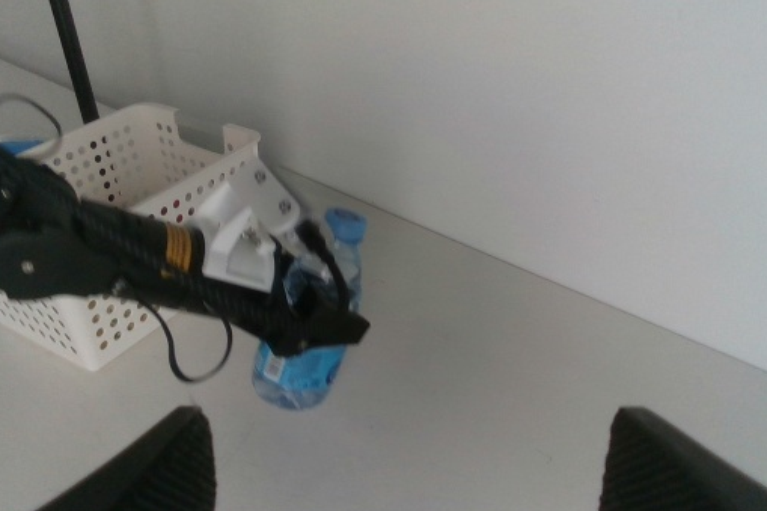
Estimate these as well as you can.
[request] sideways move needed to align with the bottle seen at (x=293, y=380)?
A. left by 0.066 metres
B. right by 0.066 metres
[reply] A.
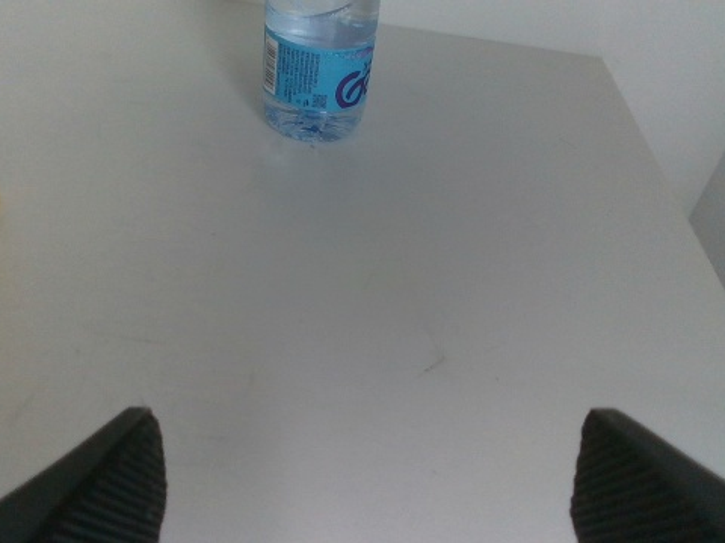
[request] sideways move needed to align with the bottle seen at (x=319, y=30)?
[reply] Left by 0.017 metres
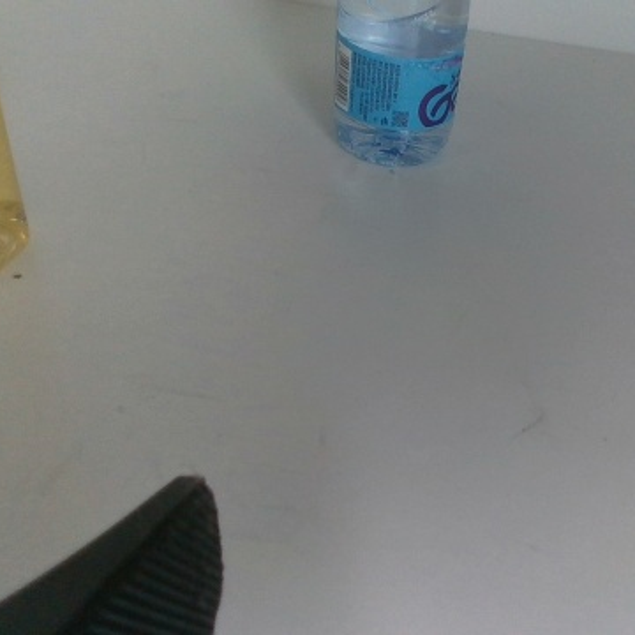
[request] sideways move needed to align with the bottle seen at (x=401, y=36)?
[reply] Left by 0.017 metres
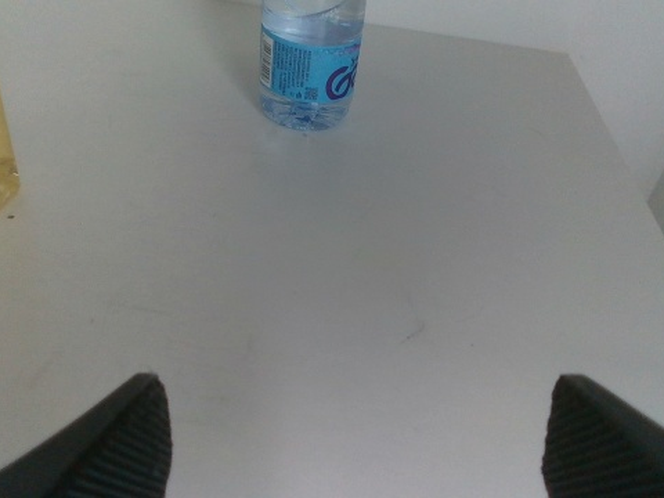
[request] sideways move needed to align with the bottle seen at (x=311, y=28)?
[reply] Left by 0.017 metres
